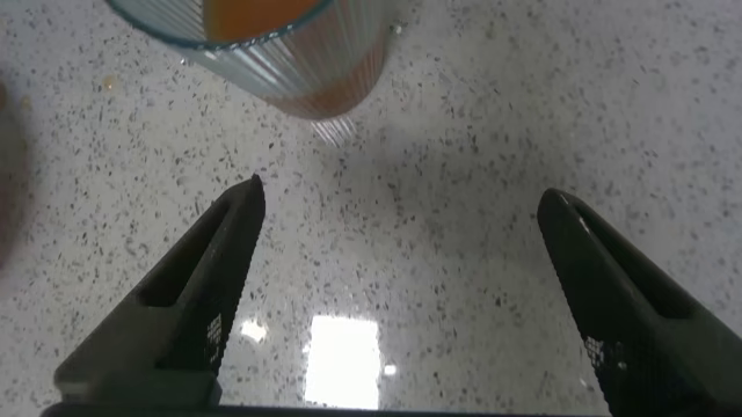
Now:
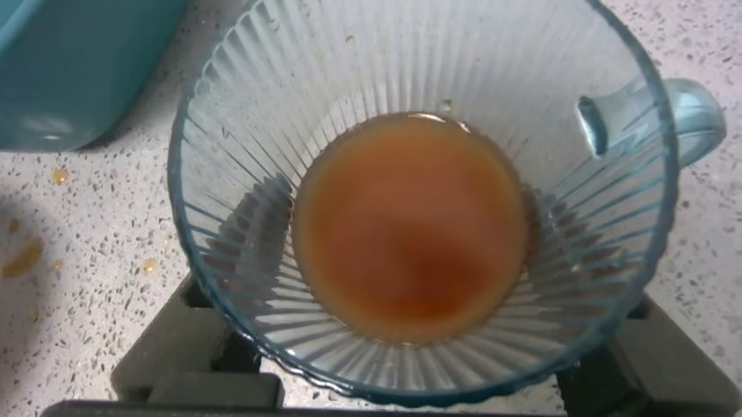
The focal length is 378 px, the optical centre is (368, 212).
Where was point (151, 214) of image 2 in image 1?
[95, 38]
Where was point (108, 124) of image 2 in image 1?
out of view
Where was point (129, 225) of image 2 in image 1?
[78, 52]
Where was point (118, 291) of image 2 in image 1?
[89, 108]
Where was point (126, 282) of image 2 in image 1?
[93, 99]
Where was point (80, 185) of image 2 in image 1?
[17, 26]
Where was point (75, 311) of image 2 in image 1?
[58, 132]
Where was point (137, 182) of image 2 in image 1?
[71, 11]
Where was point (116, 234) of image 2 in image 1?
[69, 62]
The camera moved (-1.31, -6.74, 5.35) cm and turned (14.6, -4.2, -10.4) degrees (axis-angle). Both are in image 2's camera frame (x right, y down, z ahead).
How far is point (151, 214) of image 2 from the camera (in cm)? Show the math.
Match in image 1: (95, 38)
Lens distortion: small
Without the rotation = (95, 38) rotated by (-14.6, 4.2, 10.4) degrees = (179, 112)
Shift in y = 112 - 214 = -102 px
Pixels from centre = 112 - 212 = -100 px
Depth = (focal length · move down - pixels from centre · move ahead) / shift = (378 · (-6.74) - (-100) · 5.35) / (-102) = (-2547.72 - (-535)) / (-102) = -2012.72 / (-102) = 19.7 cm
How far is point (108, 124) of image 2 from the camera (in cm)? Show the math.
Match in image 1: out of view, so can't triangulate
Estimated depth ≈ 19.2 cm
